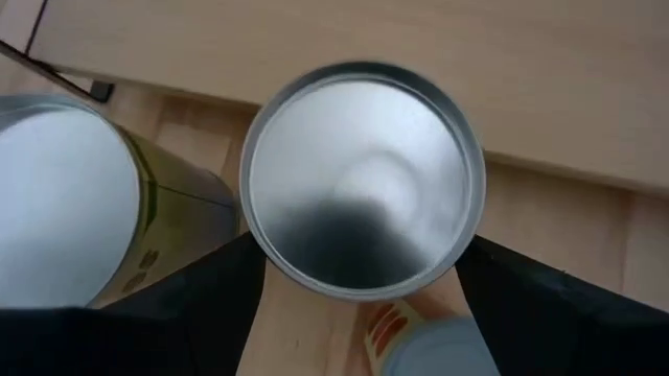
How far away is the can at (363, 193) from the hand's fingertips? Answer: 2.8 cm
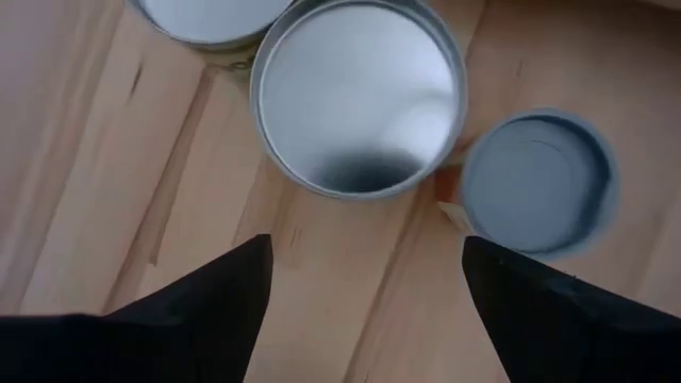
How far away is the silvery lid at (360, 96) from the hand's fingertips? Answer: 5.9 cm
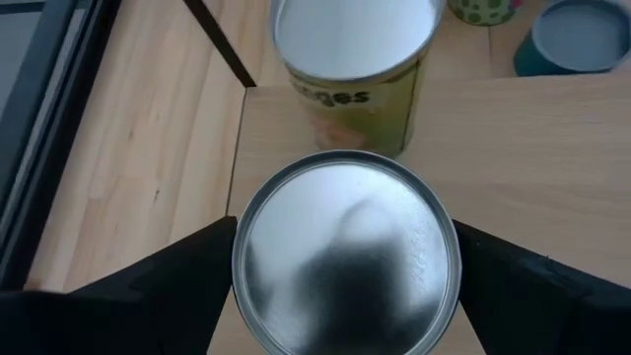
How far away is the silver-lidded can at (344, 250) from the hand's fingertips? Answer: 1.6 cm
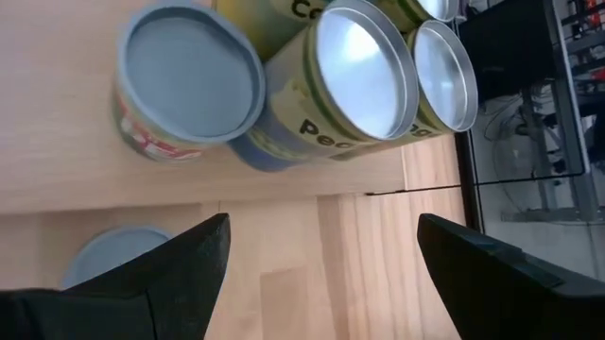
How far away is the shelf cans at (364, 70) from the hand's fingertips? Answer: 7.7 cm
